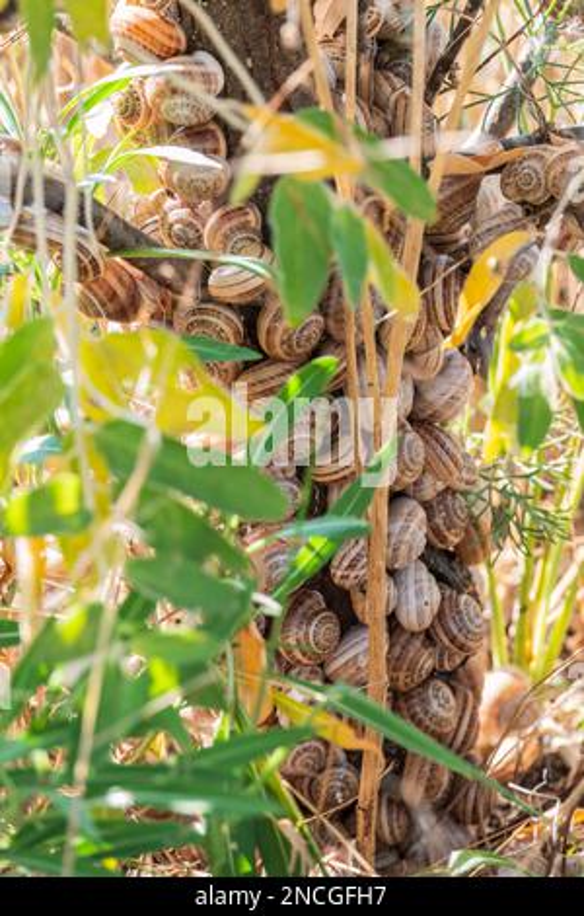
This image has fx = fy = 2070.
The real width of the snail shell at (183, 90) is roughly two centimetres.
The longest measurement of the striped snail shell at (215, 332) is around two centimetres.
